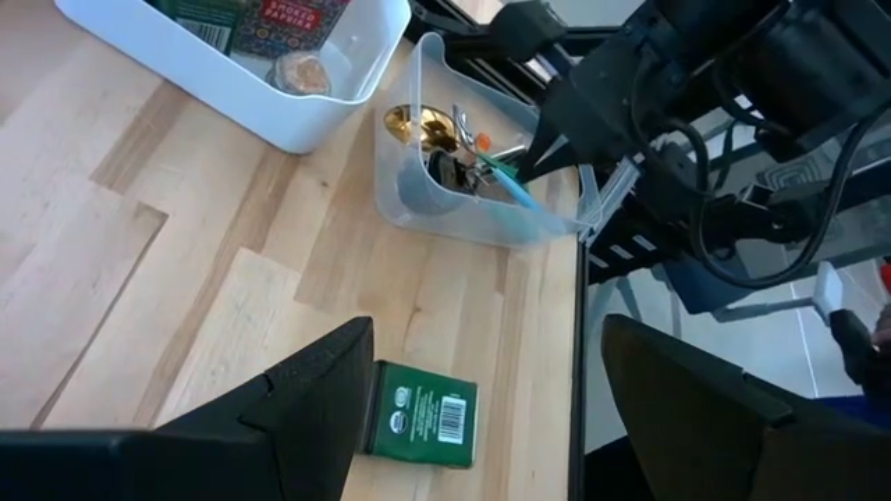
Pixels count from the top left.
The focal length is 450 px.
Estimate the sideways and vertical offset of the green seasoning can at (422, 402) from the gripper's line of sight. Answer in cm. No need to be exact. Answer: left: 3, down: 14
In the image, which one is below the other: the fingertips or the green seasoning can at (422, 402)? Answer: the green seasoning can at (422, 402)
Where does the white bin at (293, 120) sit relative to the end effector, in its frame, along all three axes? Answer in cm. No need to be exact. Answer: left: 11, up: 4, forward: 21
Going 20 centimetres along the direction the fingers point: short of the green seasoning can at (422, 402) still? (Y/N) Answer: N
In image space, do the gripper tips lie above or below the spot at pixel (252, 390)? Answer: above
